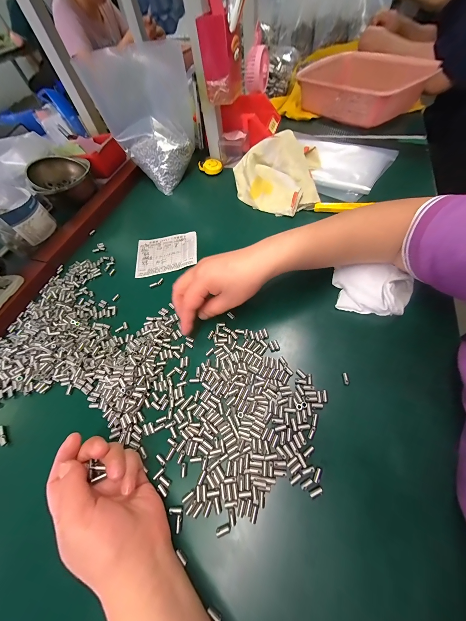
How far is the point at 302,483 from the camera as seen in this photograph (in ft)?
0.675

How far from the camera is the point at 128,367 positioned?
0.876 feet

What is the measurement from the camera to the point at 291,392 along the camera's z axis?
0.247 meters

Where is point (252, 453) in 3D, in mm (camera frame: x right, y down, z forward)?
(20, 147, 222)

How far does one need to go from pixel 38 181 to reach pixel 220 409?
0.588 metres

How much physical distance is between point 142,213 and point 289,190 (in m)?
0.356

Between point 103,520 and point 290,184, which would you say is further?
point 290,184

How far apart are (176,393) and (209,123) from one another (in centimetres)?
53.1

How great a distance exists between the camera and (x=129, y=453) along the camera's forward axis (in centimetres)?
21.2

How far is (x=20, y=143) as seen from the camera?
0.433 meters

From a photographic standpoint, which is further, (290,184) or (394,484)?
(290,184)

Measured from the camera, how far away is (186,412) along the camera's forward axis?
24.9 centimetres

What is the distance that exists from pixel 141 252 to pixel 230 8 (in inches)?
16.18

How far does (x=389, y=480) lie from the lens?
0.206m

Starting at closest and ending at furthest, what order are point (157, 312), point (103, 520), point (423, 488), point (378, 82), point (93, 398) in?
point (103, 520) → point (423, 488) → point (93, 398) → point (157, 312) → point (378, 82)

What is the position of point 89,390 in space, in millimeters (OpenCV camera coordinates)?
(-182, 102, 274)

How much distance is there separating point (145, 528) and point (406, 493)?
231 mm

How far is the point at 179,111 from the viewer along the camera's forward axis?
0.425 meters

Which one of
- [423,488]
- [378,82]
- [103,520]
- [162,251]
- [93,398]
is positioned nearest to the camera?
[103,520]

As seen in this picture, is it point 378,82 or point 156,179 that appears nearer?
point 156,179

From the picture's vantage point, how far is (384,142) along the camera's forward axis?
1.640ft

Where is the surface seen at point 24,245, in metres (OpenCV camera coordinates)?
(-0.387, -0.120, 0.402)

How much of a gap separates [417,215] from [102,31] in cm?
165.2
